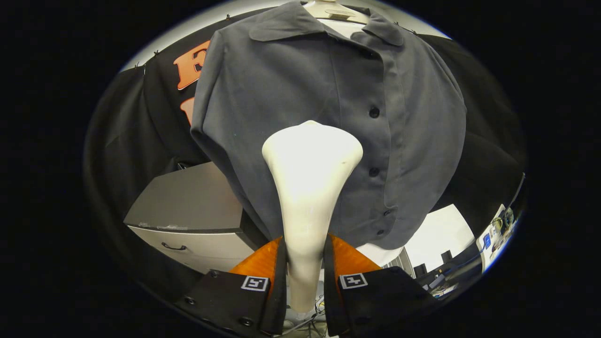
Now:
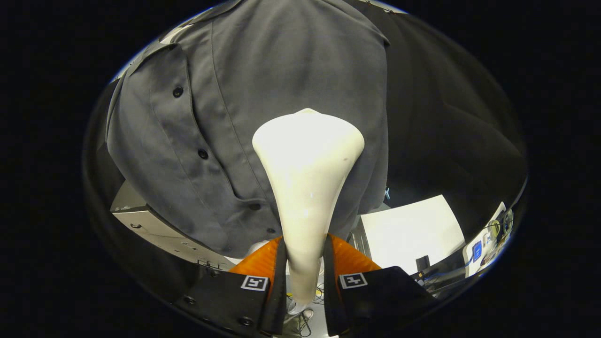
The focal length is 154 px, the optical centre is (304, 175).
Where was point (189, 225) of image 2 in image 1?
hidden
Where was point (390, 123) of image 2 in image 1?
hidden
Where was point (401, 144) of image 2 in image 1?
hidden
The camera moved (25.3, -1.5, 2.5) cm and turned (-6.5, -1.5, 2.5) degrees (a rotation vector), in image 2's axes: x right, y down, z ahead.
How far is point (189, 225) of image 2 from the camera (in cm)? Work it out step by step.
Match in image 1: hidden, so can't triangulate
Estimated depth ≈ 24.1 cm
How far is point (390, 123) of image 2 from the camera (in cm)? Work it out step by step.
Match in image 1: hidden, so can't triangulate
Estimated depth ≈ 81.9 cm
